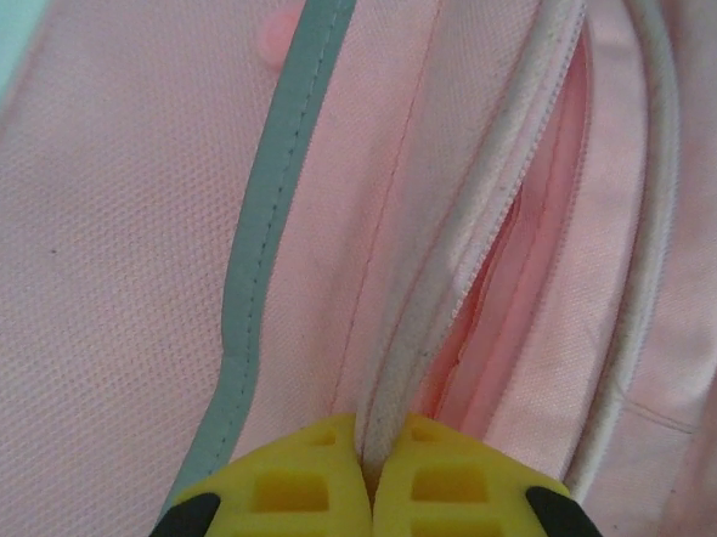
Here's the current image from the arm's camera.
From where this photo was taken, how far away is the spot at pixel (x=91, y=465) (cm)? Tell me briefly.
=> In camera coordinates, the spot at pixel (x=91, y=465) has a depth of 11.8 cm.
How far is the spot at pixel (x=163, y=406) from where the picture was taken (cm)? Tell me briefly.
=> The spot at pixel (x=163, y=406) is at a depth of 12.2 cm.
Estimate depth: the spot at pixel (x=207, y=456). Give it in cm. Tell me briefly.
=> From the viewpoint of this photo, the spot at pixel (x=207, y=456) is 12.3 cm away.
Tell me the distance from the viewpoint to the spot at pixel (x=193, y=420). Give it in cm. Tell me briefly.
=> Looking through the camera, the spot at pixel (x=193, y=420) is about 12.3 cm away.
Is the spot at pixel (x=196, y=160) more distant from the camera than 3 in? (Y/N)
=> Y.
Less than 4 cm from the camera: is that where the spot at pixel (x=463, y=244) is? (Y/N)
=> N.
